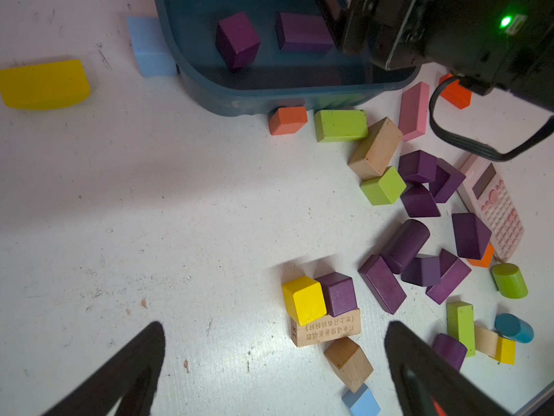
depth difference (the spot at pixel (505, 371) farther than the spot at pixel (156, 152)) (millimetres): 139
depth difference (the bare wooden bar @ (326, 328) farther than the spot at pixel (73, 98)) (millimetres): 59
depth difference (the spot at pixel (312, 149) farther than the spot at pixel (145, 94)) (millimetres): 53
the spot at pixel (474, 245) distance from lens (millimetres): 302
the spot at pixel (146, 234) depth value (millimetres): 198
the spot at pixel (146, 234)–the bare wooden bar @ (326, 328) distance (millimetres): 189
